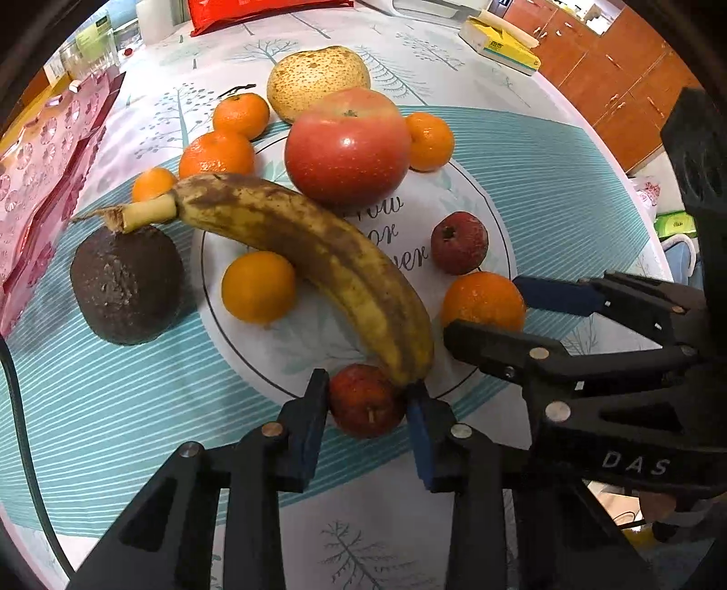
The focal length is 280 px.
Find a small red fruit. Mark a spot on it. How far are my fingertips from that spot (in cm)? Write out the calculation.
Where the fingertips would meet: pixel (361, 380), depth ≈ 13.1 cm
Small red fruit: pixel (363, 404), depth ≈ 10.0 cm
Ahead = object depth - fingertip depth = 10.0 - 13.1 = -3.1 cm
Right of the fingertips ≈ 0.1 cm
Down from the fingertips ≈ 0.1 cm
Distance = √(ahead² + right² + down²) = √((-3.1)² + 0.1² + 0.1²) = 3.1 cm
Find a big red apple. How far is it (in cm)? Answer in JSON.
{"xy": [347, 145], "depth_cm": 9.2}
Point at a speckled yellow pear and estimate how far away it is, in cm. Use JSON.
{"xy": [317, 80], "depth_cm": 12.4}
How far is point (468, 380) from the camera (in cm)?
14.3
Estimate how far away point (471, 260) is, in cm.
13.4
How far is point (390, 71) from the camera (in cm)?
21.2
